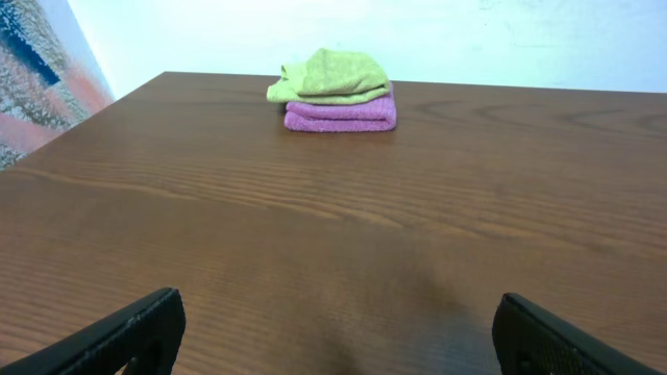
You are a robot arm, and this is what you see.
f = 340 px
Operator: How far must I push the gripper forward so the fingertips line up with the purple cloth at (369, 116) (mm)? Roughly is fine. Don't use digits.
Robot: Three hundred sixty-six millimetres.
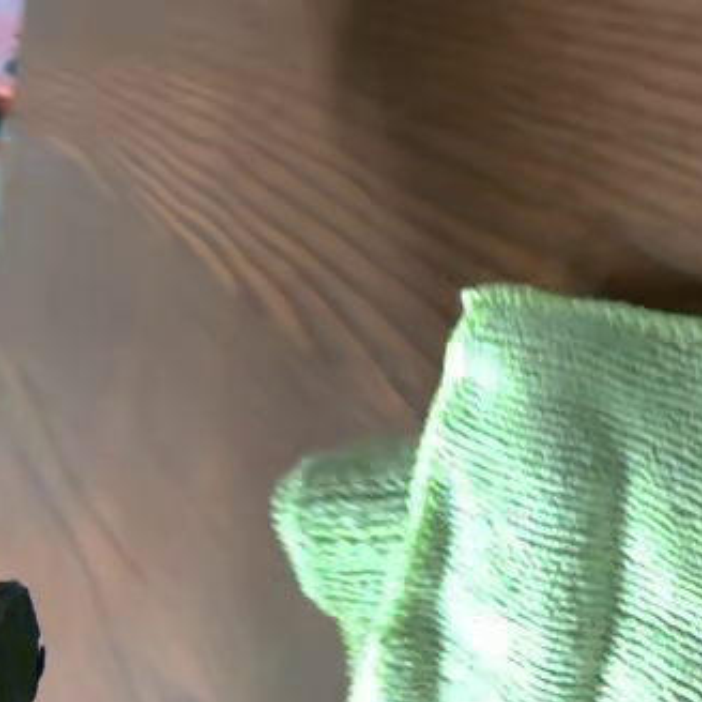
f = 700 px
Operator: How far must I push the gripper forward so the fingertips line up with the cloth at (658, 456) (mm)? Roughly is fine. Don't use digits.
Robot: Thirty-six millimetres.
